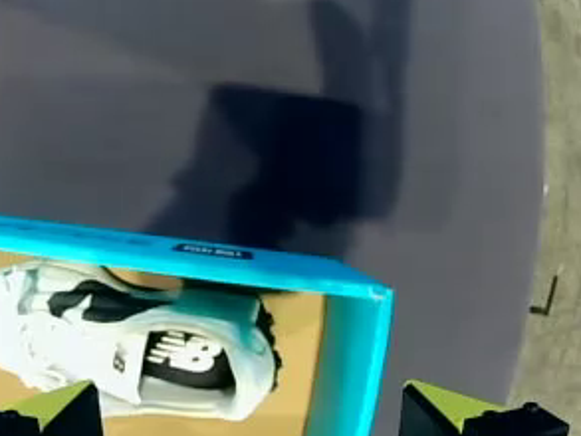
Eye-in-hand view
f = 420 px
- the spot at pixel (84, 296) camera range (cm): 29
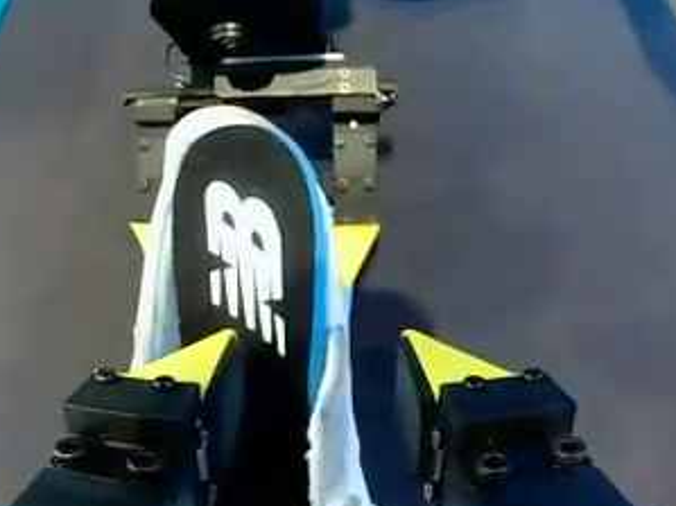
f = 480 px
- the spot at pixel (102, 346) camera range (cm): 25
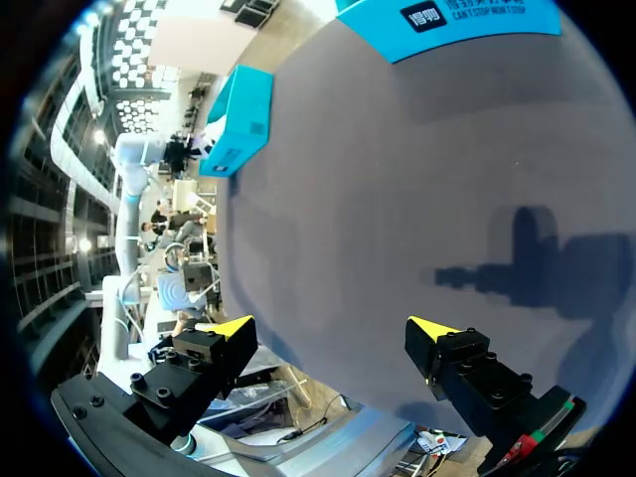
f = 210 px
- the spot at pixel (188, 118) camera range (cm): 523
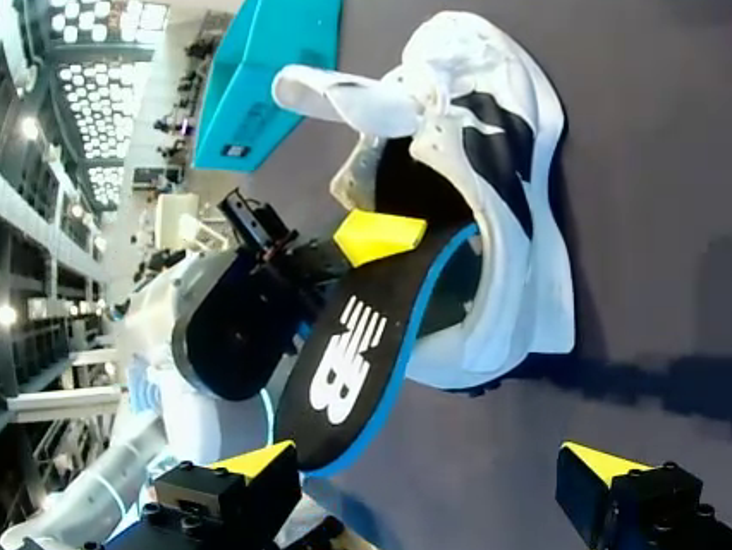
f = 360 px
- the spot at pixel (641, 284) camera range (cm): 17
